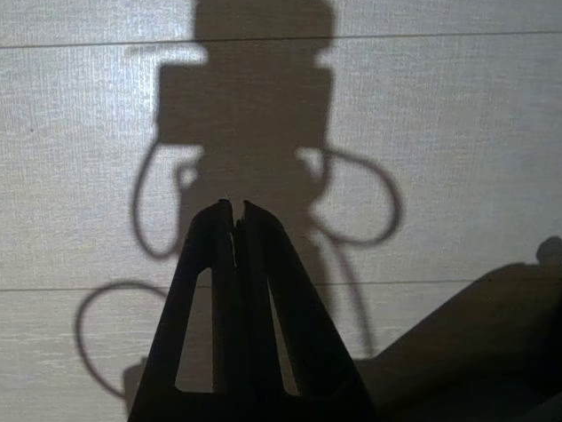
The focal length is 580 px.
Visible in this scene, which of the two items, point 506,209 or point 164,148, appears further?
point 506,209

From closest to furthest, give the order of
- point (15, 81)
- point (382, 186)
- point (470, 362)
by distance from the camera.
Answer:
point (15, 81)
point (382, 186)
point (470, 362)

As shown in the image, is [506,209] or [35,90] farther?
[506,209]

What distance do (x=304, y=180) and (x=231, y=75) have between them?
0.100 metres

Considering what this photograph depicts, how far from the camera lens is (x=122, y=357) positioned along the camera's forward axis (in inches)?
19.28

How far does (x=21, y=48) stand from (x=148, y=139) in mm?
115

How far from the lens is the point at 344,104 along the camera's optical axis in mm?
455

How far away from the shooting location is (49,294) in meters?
0.464

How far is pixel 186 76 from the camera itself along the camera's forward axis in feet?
1.419

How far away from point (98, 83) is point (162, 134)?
0.062 metres

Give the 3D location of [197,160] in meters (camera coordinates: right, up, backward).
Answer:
(-0.066, 0.040, -0.451)

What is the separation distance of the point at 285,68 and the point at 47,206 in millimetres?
215

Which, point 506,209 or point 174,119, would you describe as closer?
point 174,119

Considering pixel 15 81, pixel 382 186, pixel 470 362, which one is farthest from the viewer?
pixel 470 362

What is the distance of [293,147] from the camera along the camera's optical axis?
46.0cm

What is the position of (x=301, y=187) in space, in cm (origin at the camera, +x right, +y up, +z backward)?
(1.4, 1.9, -47.0)

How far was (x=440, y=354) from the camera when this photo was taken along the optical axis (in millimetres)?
529

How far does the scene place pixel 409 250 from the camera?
0.497 m

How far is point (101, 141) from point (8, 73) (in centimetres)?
8.5

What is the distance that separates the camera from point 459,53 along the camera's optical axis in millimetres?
457

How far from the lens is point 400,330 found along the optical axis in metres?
0.517

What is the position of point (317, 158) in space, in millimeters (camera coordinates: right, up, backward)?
(26, 41, -465)
